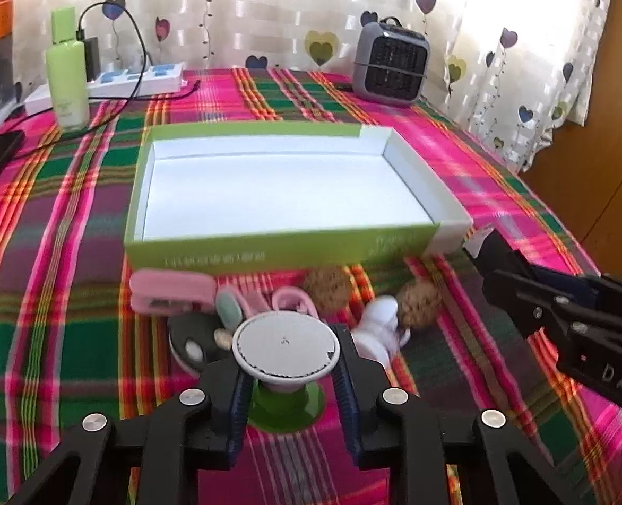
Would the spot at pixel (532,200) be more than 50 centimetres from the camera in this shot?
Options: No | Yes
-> No
